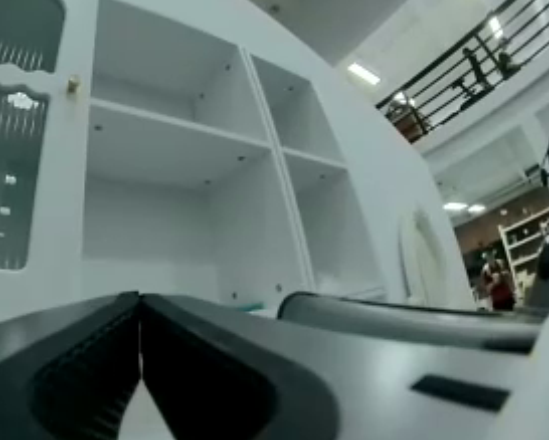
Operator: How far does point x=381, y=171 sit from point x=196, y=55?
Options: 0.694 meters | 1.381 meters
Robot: 1.381 meters
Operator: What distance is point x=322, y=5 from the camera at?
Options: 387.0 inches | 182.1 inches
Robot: 182.1 inches
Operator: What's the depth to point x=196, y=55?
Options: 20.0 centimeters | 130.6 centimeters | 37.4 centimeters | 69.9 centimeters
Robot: 69.9 centimeters
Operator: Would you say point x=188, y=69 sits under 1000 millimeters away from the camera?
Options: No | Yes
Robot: Yes
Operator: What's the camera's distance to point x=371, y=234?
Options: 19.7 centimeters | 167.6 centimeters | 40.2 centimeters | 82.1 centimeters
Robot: 82.1 centimeters
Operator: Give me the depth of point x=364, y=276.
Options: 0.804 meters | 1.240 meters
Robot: 0.804 meters
